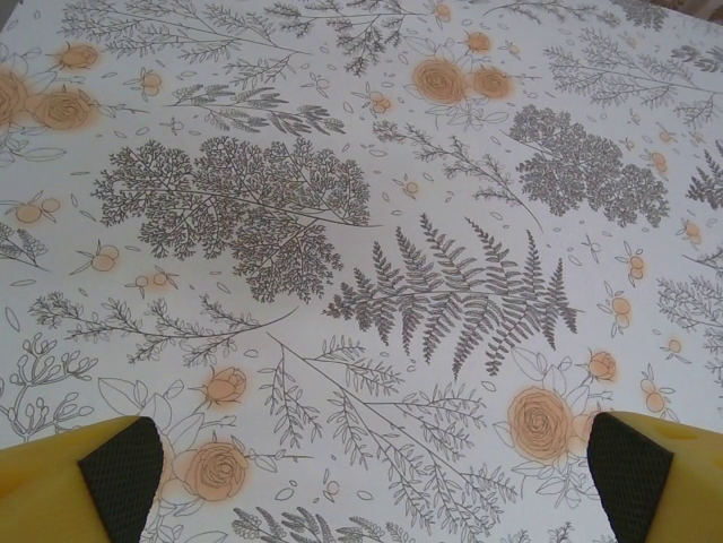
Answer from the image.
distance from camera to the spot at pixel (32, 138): 0.25 m
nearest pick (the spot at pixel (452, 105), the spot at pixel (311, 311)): The spot at pixel (311, 311)
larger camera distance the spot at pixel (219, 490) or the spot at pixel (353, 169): The spot at pixel (353, 169)
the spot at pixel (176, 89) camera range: 0.28 m
